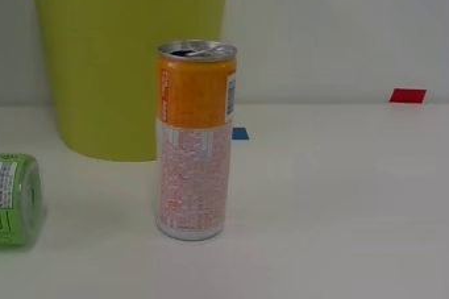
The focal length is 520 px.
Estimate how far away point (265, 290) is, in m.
0.334
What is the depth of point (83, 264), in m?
0.358
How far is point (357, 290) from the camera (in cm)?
33.5
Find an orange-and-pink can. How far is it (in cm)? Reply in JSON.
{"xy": [195, 91], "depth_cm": 32.3}
